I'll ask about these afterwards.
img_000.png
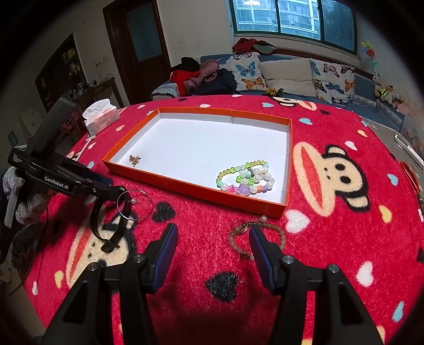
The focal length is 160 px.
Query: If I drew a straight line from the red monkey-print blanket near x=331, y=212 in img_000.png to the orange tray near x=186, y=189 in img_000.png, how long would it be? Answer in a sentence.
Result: The red monkey-print blanket near x=331, y=212 in img_000.png and the orange tray near x=186, y=189 in img_000.png sit about 0.188 meters from each other.
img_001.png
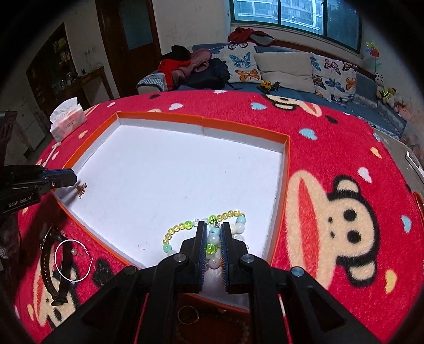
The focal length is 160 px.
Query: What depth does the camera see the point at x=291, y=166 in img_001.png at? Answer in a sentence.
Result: Relative to the camera, the point at x=291, y=166 in img_001.png sits at a depth of 0.185 meters.
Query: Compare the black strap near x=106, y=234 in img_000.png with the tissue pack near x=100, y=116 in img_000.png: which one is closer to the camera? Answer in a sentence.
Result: Comparing how far the black strap near x=106, y=234 in img_000.png and the tissue pack near x=100, y=116 in img_000.png are from the camera, the nearer is the black strap.
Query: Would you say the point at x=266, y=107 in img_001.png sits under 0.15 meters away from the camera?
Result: Nope
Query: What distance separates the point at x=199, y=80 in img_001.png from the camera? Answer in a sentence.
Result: In camera coordinates, the point at x=199, y=80 in img_001.png has a depth of 1.120 meters.
